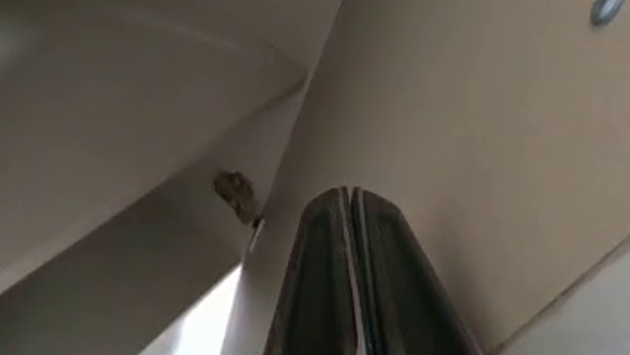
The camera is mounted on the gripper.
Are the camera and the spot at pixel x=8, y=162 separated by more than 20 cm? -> Yep.
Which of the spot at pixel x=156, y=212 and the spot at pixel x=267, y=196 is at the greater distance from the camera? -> The spot at pixel x=156, y=212.
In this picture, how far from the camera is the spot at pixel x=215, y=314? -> 77.6 cm.
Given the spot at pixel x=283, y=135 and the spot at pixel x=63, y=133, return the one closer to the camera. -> The spot at pixel x=63, y=133.
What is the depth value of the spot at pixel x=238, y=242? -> 65.5 cm.
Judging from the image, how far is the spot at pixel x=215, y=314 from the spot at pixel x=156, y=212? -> 17.9 cm.
